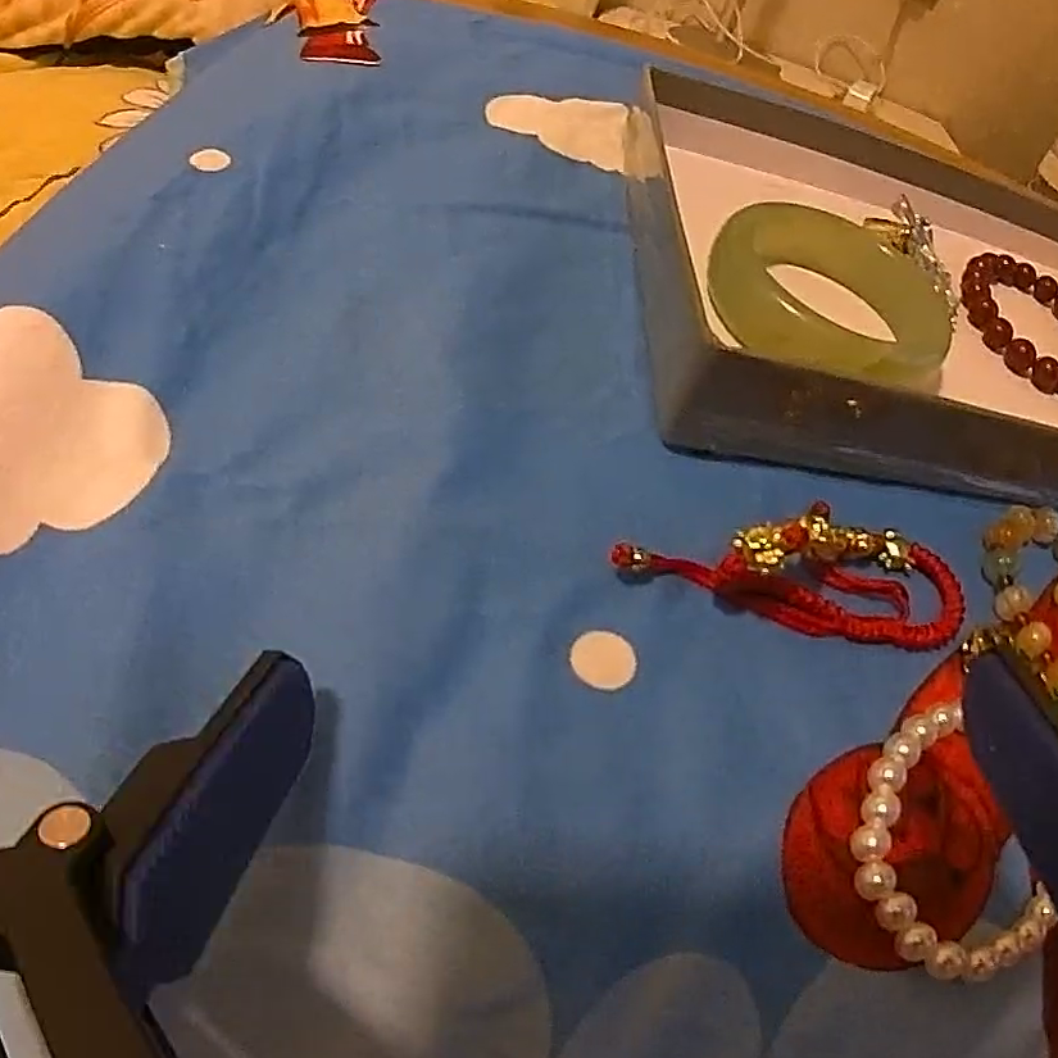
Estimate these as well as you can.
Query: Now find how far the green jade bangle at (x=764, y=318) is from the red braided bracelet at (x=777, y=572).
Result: 2.9 in or so.
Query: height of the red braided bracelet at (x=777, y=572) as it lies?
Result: It stands 0.8 in high.
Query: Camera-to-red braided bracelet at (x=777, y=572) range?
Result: Estimated at 6.7 in.
